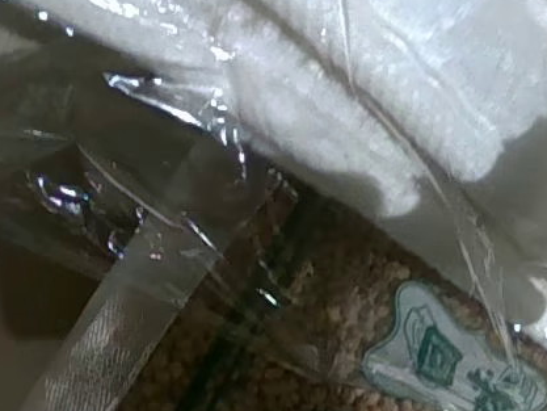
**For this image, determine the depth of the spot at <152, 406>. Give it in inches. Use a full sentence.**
Measured from the camera, the spot at <152, 406> is 5.3 inches away.

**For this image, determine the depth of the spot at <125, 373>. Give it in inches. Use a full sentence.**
Measured from the camera, the spot at <125, 373> is 5.3 inches away.

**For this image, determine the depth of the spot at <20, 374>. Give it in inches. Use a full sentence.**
Measured from the camera, the spot at <20, 374> is 5.5 inches away.

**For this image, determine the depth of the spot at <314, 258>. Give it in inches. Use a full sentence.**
Measured from the camera, the spot at <314, 258> is 5.6 inches away.

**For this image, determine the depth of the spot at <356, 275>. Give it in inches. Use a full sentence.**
Measured from the camera, the spot at <356, 275> is 5.6 inches away.

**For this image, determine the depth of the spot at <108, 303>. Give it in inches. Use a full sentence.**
Measured from the camera, the spot at <108, 303> is 5.4 inches away.

